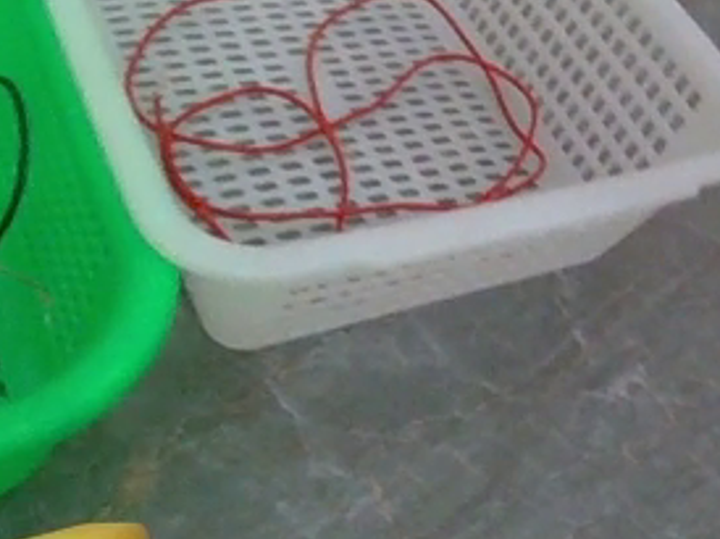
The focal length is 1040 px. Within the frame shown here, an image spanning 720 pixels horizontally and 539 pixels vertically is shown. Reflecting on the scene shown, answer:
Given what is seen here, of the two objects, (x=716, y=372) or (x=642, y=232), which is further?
(x=642, y=232)

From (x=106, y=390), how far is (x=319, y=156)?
0.218 meters

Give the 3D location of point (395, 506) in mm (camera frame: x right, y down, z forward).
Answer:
(14, 87, 394)

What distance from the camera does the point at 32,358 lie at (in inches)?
15.60

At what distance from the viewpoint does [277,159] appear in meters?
0.484

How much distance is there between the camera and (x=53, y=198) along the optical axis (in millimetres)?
381

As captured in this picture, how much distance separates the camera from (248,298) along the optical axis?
363mm

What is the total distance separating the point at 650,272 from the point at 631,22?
122 millimetres

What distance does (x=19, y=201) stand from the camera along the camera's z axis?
380 millimetres

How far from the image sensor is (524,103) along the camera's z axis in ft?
1.733

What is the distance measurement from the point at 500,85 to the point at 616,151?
0.292 feet

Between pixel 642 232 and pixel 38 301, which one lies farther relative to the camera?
pixel 642 232

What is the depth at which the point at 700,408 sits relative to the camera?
448mm

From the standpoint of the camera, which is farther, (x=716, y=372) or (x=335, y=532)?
(x=716, y=372)

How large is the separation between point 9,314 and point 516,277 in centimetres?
20.5

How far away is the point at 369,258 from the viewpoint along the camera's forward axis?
32.8 cm

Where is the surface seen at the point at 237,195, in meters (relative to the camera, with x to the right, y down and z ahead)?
(-0.052, -0.033, 0.465)
